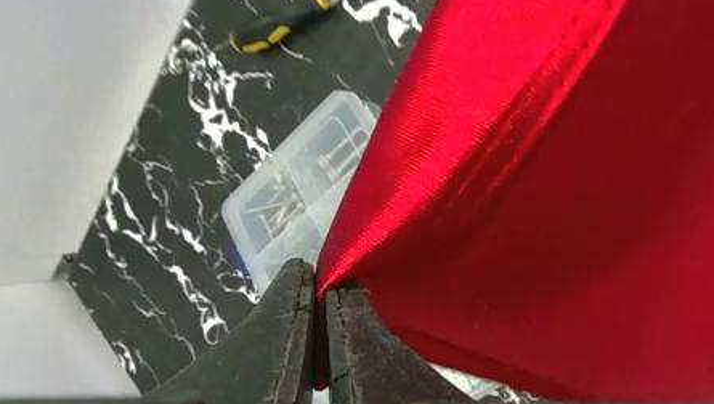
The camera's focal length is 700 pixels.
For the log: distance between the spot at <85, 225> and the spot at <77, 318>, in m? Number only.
0.092
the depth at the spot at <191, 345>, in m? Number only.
0.572
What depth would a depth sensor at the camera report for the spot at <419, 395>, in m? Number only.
0.080
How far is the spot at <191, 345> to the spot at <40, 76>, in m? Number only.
0.257
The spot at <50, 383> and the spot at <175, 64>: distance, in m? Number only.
0.300
